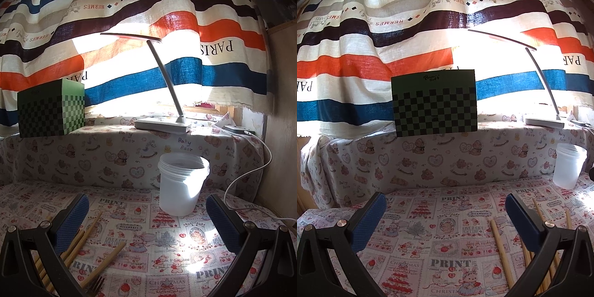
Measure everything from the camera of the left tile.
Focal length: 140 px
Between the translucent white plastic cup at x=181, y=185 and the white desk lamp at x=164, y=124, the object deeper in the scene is the white desk lamp.
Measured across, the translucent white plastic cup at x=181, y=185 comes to 0.078 meters.
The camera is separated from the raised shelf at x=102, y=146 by 0.308 meters.
